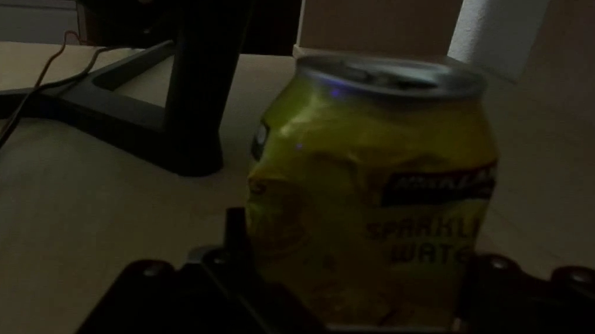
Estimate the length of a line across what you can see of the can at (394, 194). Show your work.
Actual span ≈ 6.6 cm
Edges: (248, 185), (488, 201)
Apparent span = √((488 - 248)² + (201 - 185)²) = 241 px
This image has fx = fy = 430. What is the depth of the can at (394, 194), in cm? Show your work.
Depth = focal length · actual span / apparent span = 430 · 6.6 / 241 = 11.8 cm
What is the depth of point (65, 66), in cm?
50.1
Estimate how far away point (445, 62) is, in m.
0.655
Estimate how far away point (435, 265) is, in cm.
12.5
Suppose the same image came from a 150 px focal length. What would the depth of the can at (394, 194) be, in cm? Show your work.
Depth = focal length · actual span / apparent span = 150 · 6.6 / 241 = 4.1 cm
